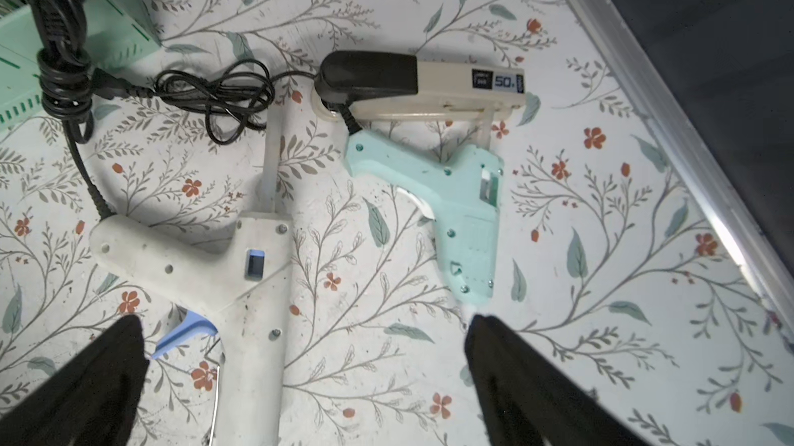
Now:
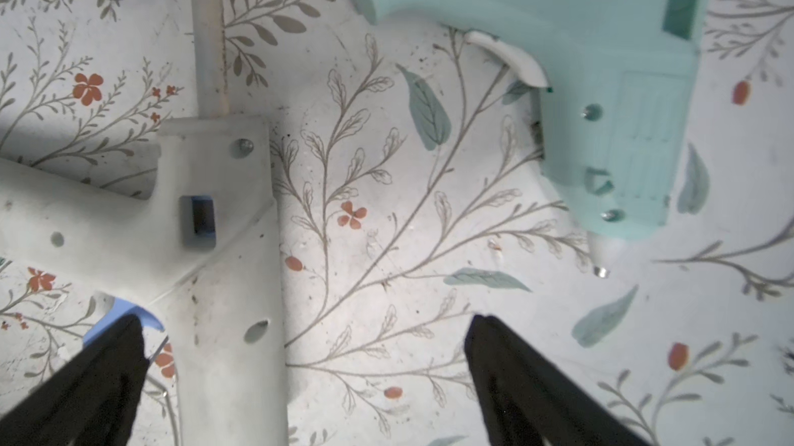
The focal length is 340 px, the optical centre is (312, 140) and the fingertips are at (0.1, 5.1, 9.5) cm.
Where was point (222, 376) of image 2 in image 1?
[253, 358]
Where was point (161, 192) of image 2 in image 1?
[237, 246]
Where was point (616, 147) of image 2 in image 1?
[463, 252]
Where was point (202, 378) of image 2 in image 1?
[241, 358]
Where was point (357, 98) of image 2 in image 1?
[341, 213]
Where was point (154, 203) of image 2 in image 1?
[231, 252]
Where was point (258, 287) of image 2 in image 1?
[279, 307]
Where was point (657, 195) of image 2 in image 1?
[484, 280]
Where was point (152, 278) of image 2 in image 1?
[221, 295]
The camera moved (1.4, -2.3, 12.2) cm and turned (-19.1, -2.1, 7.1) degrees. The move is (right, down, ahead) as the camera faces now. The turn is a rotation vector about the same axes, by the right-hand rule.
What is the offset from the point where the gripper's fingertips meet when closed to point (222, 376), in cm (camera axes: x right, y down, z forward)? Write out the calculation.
In image 1: (253, 358)
Lens distortion: small
With the camera's turn undone = (253, 358) rotated by (19.1, 2.1, -7.1) degrees = (290, 226)
Disparity in y = 226 - 376 = -150 px
Pixels from centre = 226 - 140 = 86 px
Depth = (focal length * move down - pixels from centre * move ahead) / disparity = (340 * (-2.3) - 86 * 12.2) / (-150) = (-782 - 1049.2) / (-150) = -1831.2 / (-150) = 12.2 cm
Right of the camera: about -3.2 cm
Down from the camera: about 7.9 cm
From the fingertips = (right, down, depth) - fingertips = (-3.2, 7.9, 12.2) - (0.1, 5.1, 9.5) = (-3.3, 2.8, 2.7) cm
Would the fingertips close on that exact spot? no
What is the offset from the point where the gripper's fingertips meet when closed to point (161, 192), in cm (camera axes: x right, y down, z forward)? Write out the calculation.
In image 1: (237, 246)
Lens distortion: small
With the camera's turn undone = (237, 246) rotated by (19.1, 2.1, -7.1) degrees = (259, 137)
Disparity in x = 259 - 161 = 98 px
Pixels from centre = 259 - 312 = -53 px
Depth = (focal length * move right - pixels from centre * move ahead) / disparity = (340 * 1.4 - (-53) * 12.2) / 98 = (476 - (-646.6)) / 98 = 1122.6 / 98 = 11.5 cm
Right of the camera: about -5.0 cm
Down from the camera: about 1.6 cm
From the fingertips = (right, down, depth) - fingertips = (-5.0, 1.6, 11.5) - (0.1, 5.1, 9.5) = (-5.1, -3.5, 2.0) cm
Would the fingertips close on that exact spot? no
